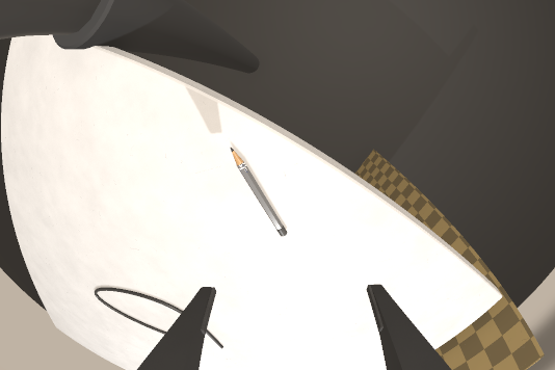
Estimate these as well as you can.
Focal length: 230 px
jaw tips to the pencil forward along the tool axis - 78 millimetres.
Euclidean distance to pixel (218, 340) from fingertips - 276 millimetres.
required lateral move for the pencil - Left.
left-right and up-down from the gripper's centerline to pixel (425, 318) - Right: 220 millimetres; down: 200 millimetres.
side offset from the fingertips to pixel (236, 185) - Left: 44 millimetres.
remaining TCP advance to pixel (236, 185) - 84 millimetres.
